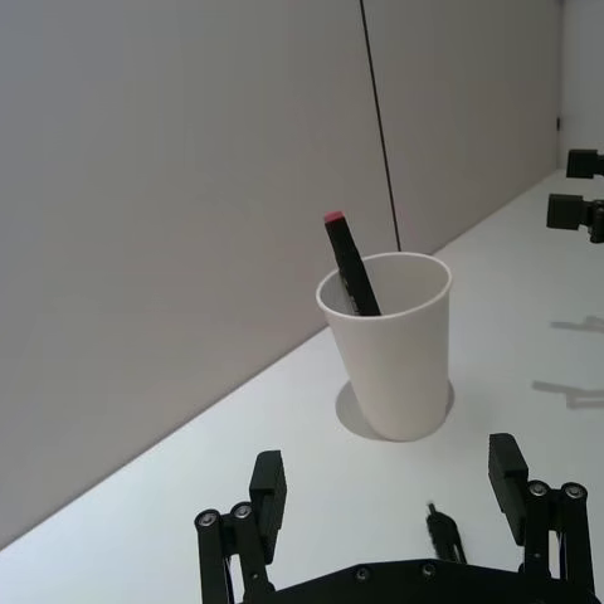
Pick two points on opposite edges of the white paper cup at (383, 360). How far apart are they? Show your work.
Physical size ≈ 13.0 cm
Edges: (383, 253), (383, 436)
Size in pixels = 436 - 253 = 183 px
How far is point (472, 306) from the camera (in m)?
0.495
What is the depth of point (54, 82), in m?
0.292
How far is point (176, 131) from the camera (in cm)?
35.2
